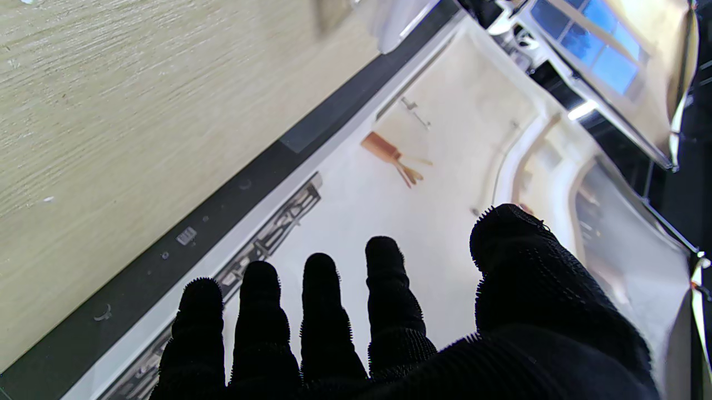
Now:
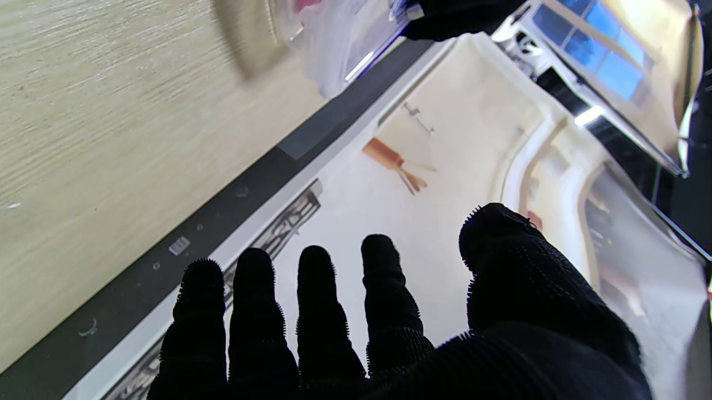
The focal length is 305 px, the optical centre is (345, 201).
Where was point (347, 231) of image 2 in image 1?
[348, 225]
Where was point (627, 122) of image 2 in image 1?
[621, 117]
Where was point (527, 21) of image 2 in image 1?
[525, 14]
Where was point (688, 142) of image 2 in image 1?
[679, 137]
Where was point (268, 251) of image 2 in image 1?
[270, 241]
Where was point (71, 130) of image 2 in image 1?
[100, 131]
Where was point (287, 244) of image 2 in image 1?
[289, 234]
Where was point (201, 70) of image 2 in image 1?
[214, 73]
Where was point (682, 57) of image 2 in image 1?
[677, 51]
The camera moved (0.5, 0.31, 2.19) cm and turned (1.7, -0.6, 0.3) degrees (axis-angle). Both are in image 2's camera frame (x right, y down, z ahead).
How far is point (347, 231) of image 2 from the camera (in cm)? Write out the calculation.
Same point in image 1: (348, 225)
Lens distortion: small
With the camera's turn undone = (348, 225) rotated by (-1.7, 0.6, -0.3) degrees = (351, 234)
Shift in x = 351 - 347 = 4 px, too small to triangulate
Depth by eye: about 52.0 cm
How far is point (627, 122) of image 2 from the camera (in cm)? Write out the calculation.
Same point in image 1: (621, 117)
Lens distortion: small
With the camera's turn undone = (621, 117) rotated by (-1.7, 0.6, -0.3) degrees = (624, 124)
Shift in x = 624 - 627 = -3 px, too small to triangulate
Depth by eye: about 119.5 cm
